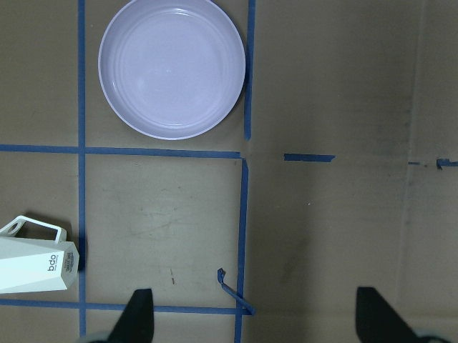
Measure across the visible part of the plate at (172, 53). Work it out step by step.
True size: about 19.9 cm
Opposite edges: (99, 70), (244, 70)
Apparent size = 244 - 99 = 145 px
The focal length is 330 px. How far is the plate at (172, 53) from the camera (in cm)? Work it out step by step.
Depth = focal length * true size / apparent size = 330 * 19.9 / 145 = 45.3 cm
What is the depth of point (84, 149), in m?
0.49
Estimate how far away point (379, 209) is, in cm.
49.3
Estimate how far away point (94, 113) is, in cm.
48.0
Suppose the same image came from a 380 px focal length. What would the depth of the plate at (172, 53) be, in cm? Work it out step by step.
Depth = focal length * true size / apparent size = 380 * 19.9 / 145 = 52.2 cm
